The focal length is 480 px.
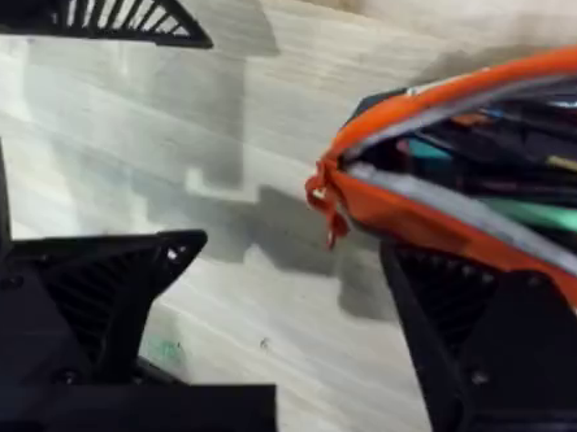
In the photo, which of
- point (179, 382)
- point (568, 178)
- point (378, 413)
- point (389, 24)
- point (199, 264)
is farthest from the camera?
point (179, 382)

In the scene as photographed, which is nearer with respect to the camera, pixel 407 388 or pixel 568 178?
pixel 568 178

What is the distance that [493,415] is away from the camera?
10.8 cm

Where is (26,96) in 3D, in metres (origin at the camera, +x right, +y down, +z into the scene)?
(-0.211, -0.097, 0.374)

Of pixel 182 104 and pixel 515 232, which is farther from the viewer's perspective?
pixel 182 104

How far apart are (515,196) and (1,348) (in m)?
0.209

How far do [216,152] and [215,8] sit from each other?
0.303 ft

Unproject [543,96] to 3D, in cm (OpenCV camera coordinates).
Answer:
(11.1, -5.2, 21.1)

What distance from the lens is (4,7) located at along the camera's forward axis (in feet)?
0.571

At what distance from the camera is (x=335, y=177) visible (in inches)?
8.46

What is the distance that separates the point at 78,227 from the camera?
0.382 meters

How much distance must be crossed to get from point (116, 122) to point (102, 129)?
15mm

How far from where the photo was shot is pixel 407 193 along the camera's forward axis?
0.218 meters

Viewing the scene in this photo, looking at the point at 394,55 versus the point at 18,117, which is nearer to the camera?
the point at 394,55

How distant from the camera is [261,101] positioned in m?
0.302

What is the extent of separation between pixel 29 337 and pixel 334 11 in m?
0.235

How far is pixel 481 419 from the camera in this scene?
10.8 centimetres

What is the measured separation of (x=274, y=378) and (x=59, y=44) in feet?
0.971

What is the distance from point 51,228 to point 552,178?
365mm

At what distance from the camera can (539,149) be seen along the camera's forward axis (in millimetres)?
212

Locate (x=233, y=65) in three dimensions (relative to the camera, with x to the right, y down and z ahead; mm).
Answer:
(-36, -97, 304)

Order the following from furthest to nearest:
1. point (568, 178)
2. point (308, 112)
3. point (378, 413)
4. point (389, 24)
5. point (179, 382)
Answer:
point (179, 382)
point (378, 413)
point (308, 112)
point (389, 24)
point (568, 178)

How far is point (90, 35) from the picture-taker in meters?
0.200
